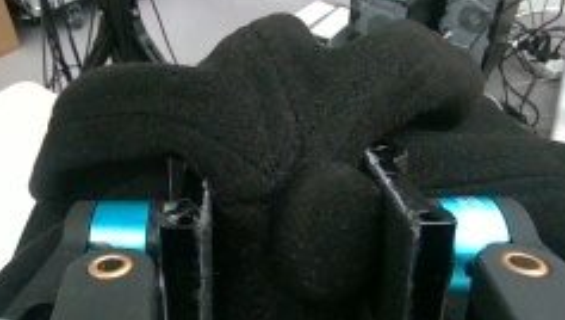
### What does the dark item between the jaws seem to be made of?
It seems to be made of soft, fleece-like fabric.

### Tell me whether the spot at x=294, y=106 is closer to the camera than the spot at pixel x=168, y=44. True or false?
true

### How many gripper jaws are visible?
Two jaws.

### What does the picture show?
A gripper with two black jaws is positioned around a bunched-up piece of dark fabric, with cables and equipment in the background.

